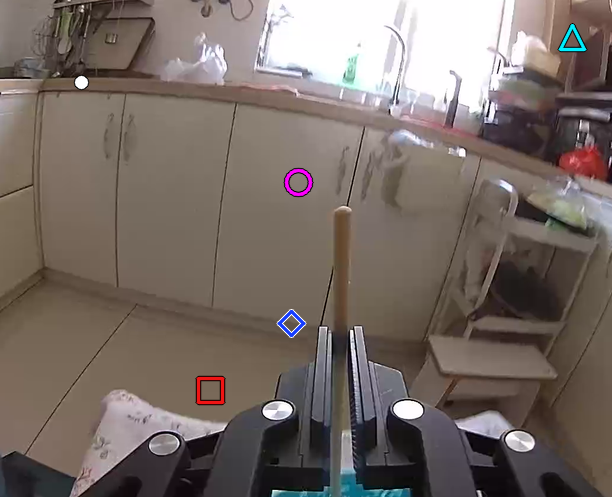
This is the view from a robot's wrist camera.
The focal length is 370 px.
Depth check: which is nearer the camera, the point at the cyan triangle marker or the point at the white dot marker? point at the white dot marker
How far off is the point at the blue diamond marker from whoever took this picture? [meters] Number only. 1.215
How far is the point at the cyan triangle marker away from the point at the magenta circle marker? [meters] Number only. 1.526
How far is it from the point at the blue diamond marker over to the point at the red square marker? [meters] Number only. 0.376
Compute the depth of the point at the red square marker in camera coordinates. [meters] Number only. 0.953
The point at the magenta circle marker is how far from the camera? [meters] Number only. 1.040
